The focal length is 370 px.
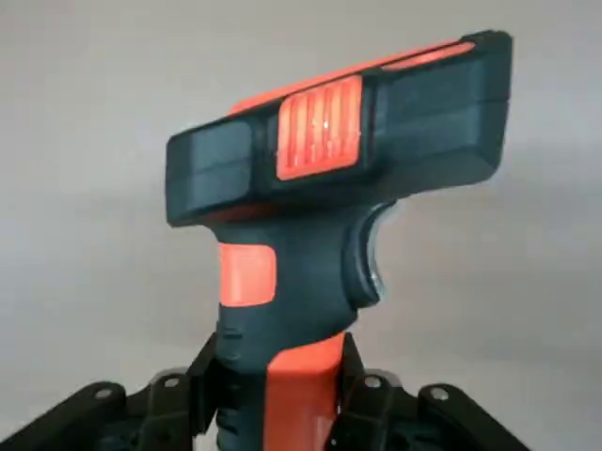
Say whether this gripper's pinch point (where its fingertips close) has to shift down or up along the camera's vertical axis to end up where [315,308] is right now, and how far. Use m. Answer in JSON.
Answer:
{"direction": "up", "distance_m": 0.023}

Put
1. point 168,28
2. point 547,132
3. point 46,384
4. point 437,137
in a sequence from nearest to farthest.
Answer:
point 437,137 < point 547,132 < point 168,28 < point 46,384

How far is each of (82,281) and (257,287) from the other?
0.360 meters

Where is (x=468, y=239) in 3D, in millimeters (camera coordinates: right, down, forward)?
(149, 8, 326)

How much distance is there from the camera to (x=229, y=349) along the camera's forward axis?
0.453ft

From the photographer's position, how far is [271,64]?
0.329 m

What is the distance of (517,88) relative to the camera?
29.9 centimetres

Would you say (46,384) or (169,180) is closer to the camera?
(169,180)

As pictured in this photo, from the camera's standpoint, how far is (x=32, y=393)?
0.441 metres

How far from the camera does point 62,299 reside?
0.414 m

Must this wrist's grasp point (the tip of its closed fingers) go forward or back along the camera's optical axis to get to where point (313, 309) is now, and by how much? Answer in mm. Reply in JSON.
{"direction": "back", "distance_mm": 26}

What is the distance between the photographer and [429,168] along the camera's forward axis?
0.098 meters

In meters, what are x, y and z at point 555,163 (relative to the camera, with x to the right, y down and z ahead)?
(0.213, -0.056, 0.304)

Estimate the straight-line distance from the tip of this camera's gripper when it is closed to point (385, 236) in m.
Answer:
0.206

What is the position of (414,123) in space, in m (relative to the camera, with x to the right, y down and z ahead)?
(0.030, -0.028, 0.096)

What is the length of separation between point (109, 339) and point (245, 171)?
385mm

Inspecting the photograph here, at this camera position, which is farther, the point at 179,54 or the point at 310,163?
the point at 179,54

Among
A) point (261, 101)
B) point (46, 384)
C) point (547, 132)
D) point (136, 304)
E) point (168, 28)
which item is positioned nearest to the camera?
point (261, 101)

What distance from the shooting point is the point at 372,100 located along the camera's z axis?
9.9cm

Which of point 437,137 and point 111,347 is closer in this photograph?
point 437,137

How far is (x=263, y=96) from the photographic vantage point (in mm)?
116

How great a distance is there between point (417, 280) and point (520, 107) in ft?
0.562

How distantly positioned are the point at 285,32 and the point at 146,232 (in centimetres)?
23.9

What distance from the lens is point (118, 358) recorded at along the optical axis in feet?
1.346

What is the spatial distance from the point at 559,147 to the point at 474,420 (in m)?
0.297

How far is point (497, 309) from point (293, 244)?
0.920ft

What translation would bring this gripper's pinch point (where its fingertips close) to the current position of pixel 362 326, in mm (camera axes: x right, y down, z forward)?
(67, 43, 200)
